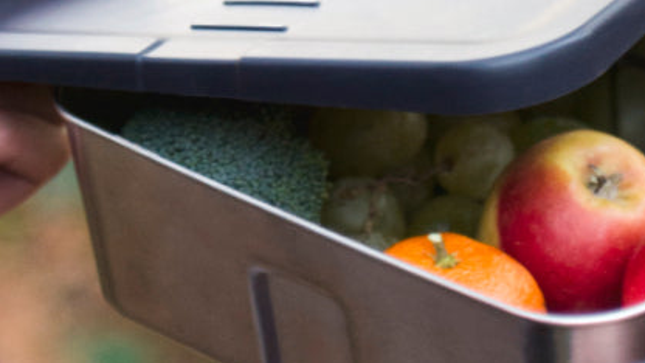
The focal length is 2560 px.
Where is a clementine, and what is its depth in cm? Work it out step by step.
Pixel: (472, 269)
Endpoints: (397, 242), (543, 295)
Apparent size = √((543 − 397)² + (295 − 242)²) = 155 px
True size ≈ 4.0 cm
Depth = focal length × true size ÷ apparent size = 2560 × 4.0 ÷ 155 = 66.1 cm
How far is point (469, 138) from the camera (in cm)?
71.8
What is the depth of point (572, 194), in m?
0.682
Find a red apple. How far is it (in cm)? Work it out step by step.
Pixel: (576, 214)
Endpoints: (531, 273), (630, 145)
Apparent size = √((630 − 531)² + (273 − 145)²) = 162 px
True size ≈ 4.3 cm
Depth = focal length × true size ÷ apparent size = 2560 × 4.3 ÷ 162 = 68.0 cm
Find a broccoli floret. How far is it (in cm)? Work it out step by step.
Pixel: (239, 154)
Endpoints: (132, 117), (327, 183)
Apparent size = √((327 − 132)² + (183 − 117)²) = 206 px
True size ≈ 5.6 cm
Depth = focal length × true size ÷ apparent size = 2560 × 5.6 ÷ 206 = 69.6 cm
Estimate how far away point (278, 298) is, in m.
0.652
